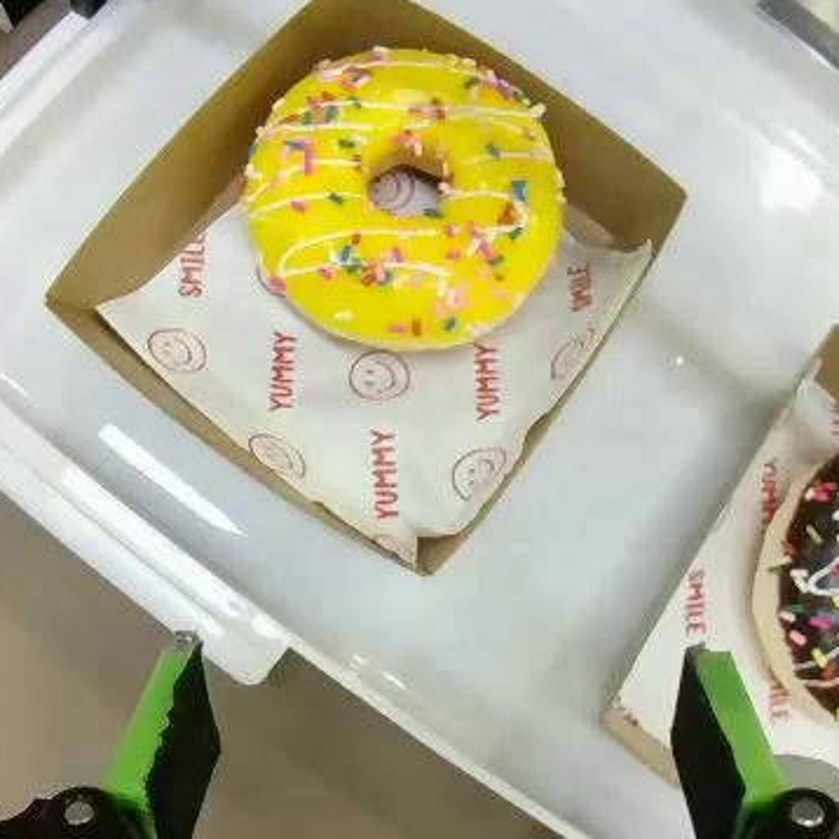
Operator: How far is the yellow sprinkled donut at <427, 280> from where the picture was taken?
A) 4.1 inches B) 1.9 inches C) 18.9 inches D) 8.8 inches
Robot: D
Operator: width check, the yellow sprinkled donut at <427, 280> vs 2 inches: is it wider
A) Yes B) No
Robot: A
